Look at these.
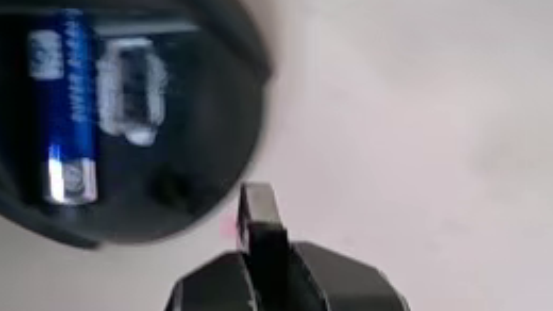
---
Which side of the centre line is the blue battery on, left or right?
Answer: Left
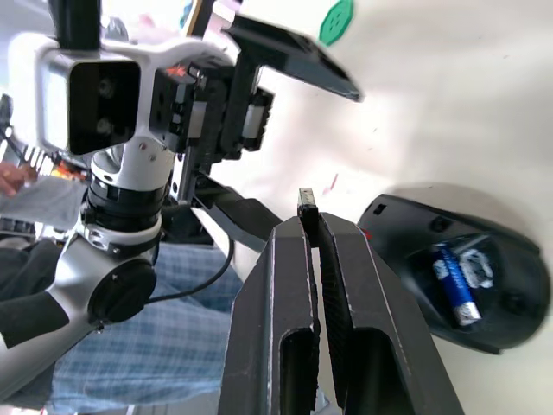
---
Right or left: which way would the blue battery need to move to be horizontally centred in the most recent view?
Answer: Left
